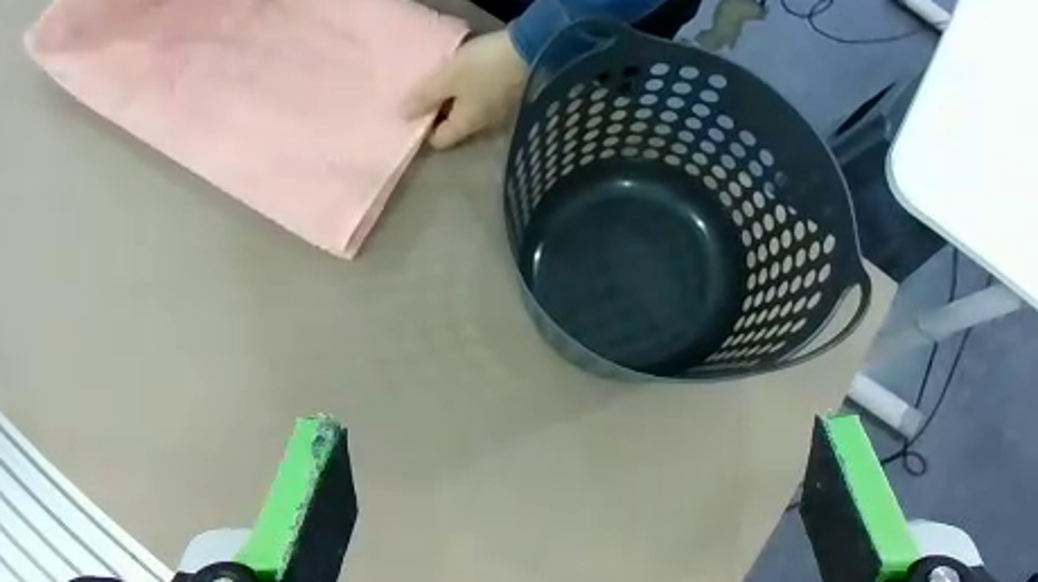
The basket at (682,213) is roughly 0.259 metres across.
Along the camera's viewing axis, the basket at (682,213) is 0.747 metres out.
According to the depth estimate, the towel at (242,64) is 0.733 metres from the camera.
